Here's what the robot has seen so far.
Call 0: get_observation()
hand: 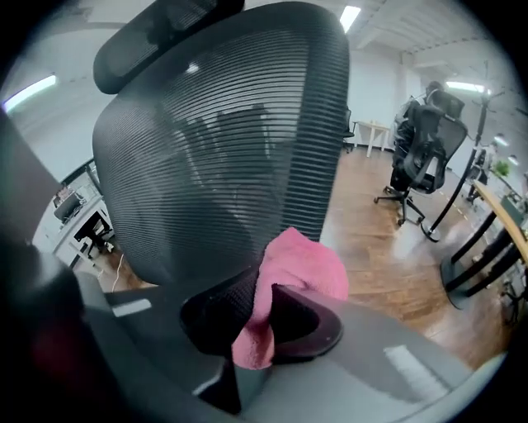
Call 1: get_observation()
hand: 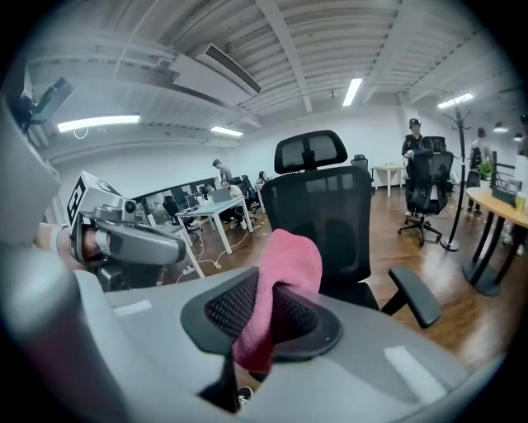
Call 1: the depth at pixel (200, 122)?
approximately 296.5 cm
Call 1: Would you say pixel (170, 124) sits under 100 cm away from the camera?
no
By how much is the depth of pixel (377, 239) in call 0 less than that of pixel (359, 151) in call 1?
203.4 cm
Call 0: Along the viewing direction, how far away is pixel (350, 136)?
approximately 231.4 cm
